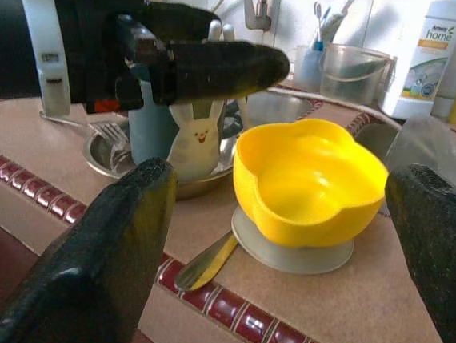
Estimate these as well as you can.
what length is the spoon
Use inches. 2.1 inches
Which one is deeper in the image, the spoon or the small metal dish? The small metal dish
